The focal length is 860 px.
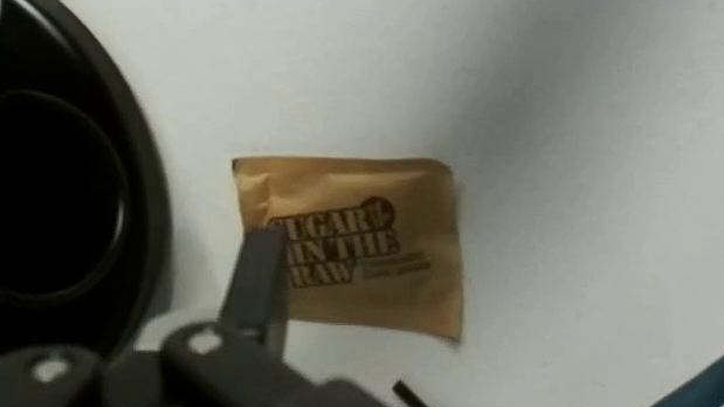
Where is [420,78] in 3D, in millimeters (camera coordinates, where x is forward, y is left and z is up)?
(221, -15, 32)

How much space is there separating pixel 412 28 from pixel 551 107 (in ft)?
0.132

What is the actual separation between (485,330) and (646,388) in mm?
44

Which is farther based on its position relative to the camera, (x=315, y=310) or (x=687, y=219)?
(x=315, y=310)

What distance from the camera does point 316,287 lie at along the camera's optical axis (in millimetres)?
243

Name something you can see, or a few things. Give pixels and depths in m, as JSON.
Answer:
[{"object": "brown sachet", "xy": [352, 248], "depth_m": 0.237}]

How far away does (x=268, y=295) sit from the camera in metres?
0.131

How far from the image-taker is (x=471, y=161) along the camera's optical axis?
0.224m

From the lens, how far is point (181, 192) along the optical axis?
0.809 ft

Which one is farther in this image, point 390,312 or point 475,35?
point 390,312

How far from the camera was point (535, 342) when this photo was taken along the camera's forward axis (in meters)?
0.233

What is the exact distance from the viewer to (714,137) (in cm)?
20.7

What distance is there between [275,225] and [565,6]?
3.80 inches

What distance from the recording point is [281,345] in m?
0.143

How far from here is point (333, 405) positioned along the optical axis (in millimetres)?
95

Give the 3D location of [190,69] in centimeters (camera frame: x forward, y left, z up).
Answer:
(23.6, 4.8, 3.7)
